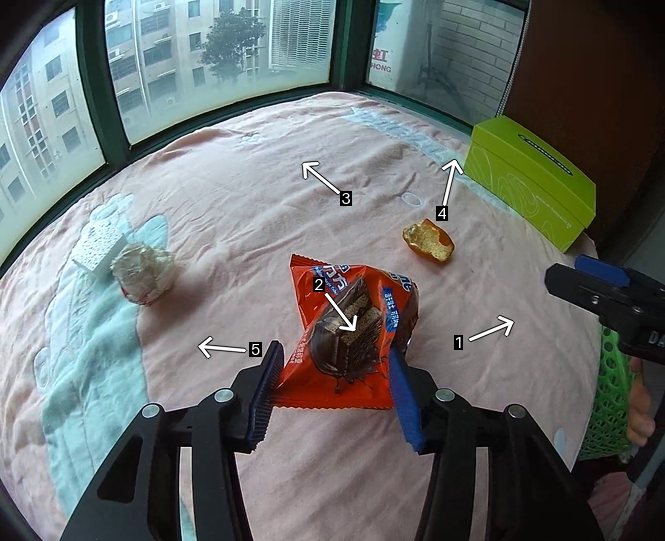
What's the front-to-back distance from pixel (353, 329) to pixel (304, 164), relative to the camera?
19.4 cm more distance.
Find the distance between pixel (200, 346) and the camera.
16.6 cm, roughly.
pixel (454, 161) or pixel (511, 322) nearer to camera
Should be pixel (511, 322).
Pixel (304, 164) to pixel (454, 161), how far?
I'd say 24.7 cm.
